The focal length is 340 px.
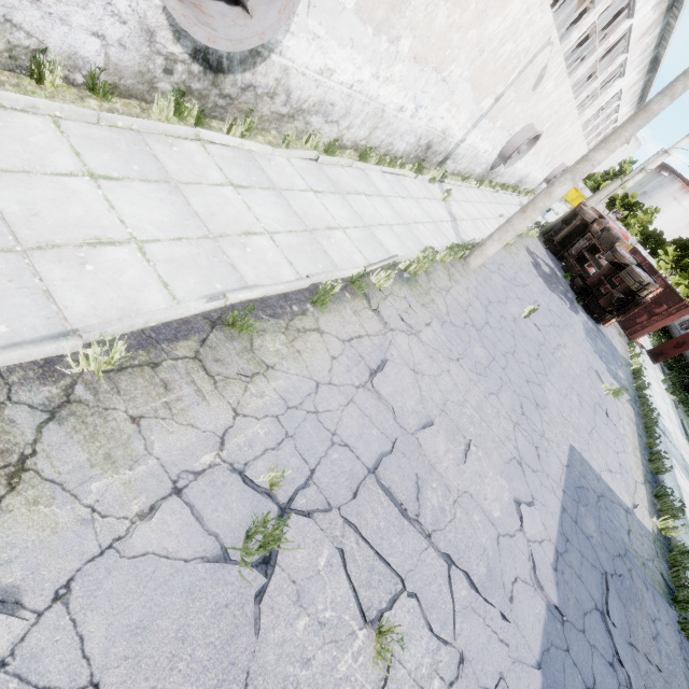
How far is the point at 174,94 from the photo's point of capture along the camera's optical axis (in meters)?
5.29

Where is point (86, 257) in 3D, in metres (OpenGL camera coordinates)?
(-2.58, 0.87, -3.44)

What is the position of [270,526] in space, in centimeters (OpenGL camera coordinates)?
(-65, -162, -305)

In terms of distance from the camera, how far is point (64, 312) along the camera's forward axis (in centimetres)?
304

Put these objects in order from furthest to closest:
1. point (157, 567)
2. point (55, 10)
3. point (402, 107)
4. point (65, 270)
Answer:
point (402, 107) > point (55, 10) > point (65, 270) > point (157, 567)

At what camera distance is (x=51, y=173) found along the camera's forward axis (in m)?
3.72

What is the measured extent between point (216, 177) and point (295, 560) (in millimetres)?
5361

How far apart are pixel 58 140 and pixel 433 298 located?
6.59 metres

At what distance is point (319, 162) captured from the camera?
801 centimetres

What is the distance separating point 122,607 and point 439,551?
3.13 metres

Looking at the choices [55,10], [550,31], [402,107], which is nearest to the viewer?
[55,10]

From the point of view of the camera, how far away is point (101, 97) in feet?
15.8

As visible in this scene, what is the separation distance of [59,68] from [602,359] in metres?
17.5

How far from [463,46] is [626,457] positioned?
11758 millimetres

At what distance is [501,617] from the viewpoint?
3.90m

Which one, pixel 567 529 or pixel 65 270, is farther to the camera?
pixel 567 529

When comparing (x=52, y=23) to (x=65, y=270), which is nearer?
(x=65, y=270)

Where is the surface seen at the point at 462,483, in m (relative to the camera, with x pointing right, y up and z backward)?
(1.68, -1.98, -4.90)

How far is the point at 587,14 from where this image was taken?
11.9 metres

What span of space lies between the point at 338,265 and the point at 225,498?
4272mm

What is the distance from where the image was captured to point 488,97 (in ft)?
39.6

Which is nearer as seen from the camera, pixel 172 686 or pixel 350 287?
pixel 172 686

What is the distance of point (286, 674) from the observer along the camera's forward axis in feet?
8.50
